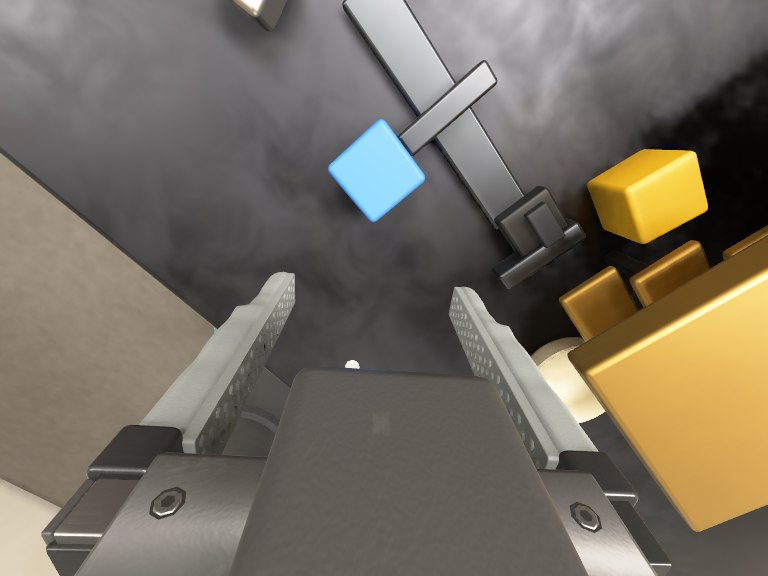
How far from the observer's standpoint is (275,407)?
573 millimetres

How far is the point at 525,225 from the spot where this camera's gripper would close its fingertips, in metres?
0.162

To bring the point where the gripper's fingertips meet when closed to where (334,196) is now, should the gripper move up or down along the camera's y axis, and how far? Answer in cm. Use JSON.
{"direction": "up", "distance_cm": 8.1}

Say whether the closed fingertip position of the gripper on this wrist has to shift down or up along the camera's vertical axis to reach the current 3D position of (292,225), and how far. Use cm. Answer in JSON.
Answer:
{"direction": "up", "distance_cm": 5.8}

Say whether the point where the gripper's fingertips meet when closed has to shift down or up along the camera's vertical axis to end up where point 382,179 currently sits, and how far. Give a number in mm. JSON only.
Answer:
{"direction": "up", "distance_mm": 78}

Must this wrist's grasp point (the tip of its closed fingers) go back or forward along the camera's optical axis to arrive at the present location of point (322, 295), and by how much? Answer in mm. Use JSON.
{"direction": "forward", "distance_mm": 143}

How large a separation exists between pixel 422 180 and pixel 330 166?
63mm

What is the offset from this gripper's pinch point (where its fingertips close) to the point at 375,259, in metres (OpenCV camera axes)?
(-0.003, -0.030, 0.130)

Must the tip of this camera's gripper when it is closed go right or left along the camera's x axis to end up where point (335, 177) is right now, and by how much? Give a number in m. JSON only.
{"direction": "left", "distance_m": 0.028}

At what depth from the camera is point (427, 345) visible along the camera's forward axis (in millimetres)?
339

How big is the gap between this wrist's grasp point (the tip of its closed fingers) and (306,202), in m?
0.145

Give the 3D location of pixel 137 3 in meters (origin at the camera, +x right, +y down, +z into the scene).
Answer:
(-0.166, -0.192, 0.219)

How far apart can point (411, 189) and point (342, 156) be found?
0.169 feet

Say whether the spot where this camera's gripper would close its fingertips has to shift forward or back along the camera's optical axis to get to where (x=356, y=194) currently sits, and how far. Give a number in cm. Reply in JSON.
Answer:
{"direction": "forward", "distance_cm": 5.7}

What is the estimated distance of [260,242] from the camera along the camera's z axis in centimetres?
28.9

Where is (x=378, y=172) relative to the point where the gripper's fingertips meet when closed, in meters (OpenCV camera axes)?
(0.001, -0.082, 0.051)

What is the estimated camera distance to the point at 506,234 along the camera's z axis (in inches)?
10.52

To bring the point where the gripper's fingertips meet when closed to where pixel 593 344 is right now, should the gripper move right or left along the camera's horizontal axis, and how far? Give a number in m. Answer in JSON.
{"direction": "right", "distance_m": 0.103}

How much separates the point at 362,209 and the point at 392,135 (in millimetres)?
52

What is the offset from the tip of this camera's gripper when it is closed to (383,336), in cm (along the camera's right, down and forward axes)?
(0.4, 4.6, 16.5)
